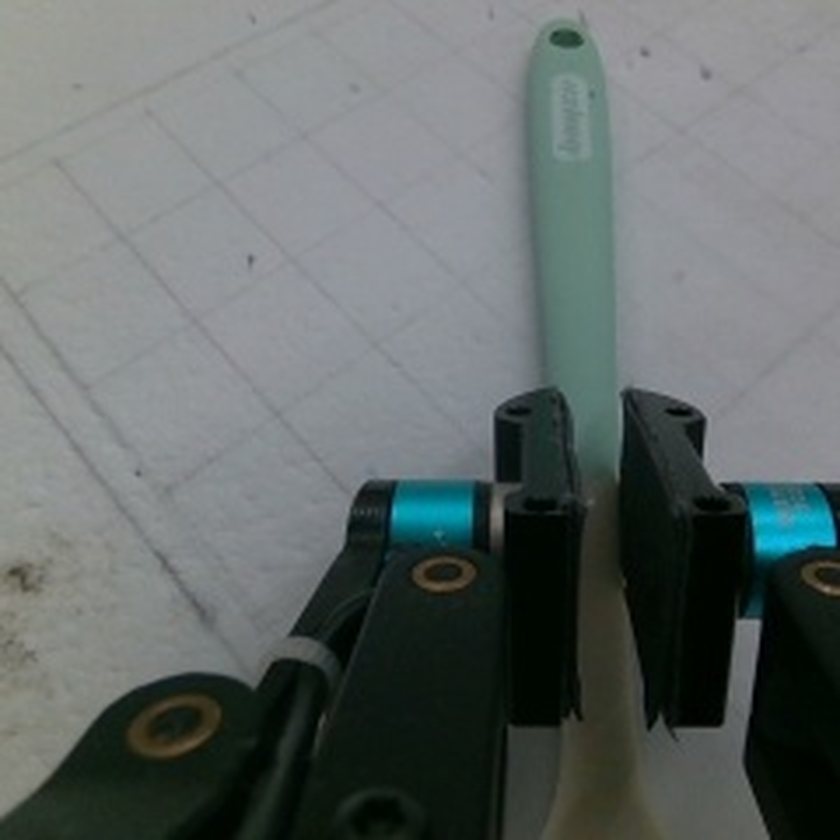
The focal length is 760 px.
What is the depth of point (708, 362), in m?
0.130
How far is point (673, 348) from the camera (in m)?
0.131
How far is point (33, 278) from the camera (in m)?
0.130
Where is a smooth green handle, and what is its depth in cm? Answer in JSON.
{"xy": [565, 106], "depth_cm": 15.1}
